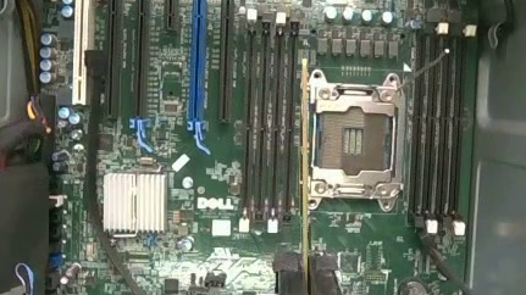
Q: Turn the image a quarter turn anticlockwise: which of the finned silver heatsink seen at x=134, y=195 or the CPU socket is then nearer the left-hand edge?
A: The CPU socket
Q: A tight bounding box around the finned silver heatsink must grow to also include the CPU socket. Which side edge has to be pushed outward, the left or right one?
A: Right
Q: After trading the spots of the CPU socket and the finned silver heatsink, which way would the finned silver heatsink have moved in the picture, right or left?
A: Right
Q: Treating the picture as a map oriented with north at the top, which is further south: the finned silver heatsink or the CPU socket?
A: The finned silver heatsink
